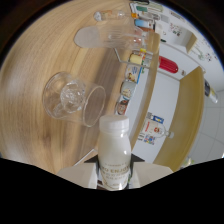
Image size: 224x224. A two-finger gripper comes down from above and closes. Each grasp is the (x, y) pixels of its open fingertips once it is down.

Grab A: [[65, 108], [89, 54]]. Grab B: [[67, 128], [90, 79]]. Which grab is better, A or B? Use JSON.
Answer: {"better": "B", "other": "finger_hits_object"}

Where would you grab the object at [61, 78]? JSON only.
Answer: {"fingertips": [[68, 127], [87, 74]]}

